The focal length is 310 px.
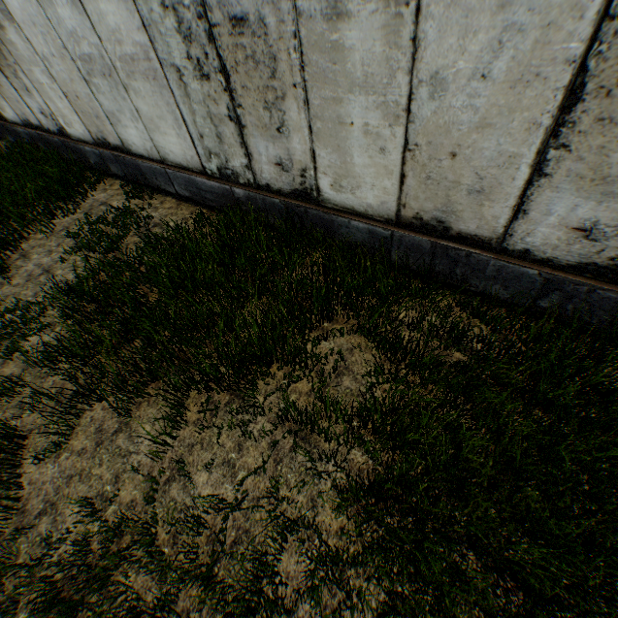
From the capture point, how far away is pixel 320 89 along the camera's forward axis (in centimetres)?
339

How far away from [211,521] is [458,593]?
2262 mm

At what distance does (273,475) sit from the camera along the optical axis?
3.30 meters

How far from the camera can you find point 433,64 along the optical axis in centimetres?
269

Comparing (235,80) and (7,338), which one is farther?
(7,338)

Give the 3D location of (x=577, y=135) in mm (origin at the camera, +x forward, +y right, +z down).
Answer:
(2503, 2173, -1404)

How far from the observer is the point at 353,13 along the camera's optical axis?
2.74m

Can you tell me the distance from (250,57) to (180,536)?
5213 mm

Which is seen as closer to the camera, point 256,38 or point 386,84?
point 386,84

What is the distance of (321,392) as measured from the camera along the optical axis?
369cm

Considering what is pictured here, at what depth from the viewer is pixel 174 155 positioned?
19.1 feet

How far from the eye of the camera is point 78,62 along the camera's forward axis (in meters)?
5.40

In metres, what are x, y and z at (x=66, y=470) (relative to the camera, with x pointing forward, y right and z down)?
(3.64, -2.84, 1.88)

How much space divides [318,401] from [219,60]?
14.1ft

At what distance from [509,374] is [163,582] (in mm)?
3683

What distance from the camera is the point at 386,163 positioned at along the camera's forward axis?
11.8 feet

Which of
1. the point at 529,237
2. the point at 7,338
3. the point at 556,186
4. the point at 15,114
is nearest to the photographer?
the point at 556,186

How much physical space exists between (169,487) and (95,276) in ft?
13.6

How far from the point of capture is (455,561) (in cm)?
260

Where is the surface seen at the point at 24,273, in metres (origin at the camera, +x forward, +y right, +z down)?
(6.08, -5.56, -0.70)

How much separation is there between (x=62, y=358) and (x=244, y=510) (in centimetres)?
339

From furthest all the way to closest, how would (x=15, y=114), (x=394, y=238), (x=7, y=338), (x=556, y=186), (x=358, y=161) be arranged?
(x=15, y=114), (x=7, y=338), (x=394, y=238), (x=358, y=161), (x=556, y=186)
